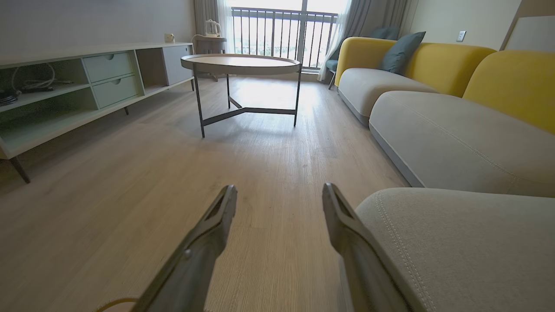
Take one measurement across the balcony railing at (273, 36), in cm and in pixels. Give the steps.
Physical size ≈ 148.8 cm
Edge pixels: (234, 34), (329, 41)
Apparent size = √((329 - 234)² + (41 - 34)²) = 95 px
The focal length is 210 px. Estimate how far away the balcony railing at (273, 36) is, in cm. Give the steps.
Distance = focal length · physical size / apparent size = 210 · 148.8 / 95 = 328.9 cm
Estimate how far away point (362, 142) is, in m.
1.457
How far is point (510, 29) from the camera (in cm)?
135.4
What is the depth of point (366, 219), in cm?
42.8
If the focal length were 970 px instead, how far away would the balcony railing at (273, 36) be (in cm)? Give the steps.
Distance = focal length · physical size / apparent size = 970 · 148.8 / 95 = 1519.3 cm
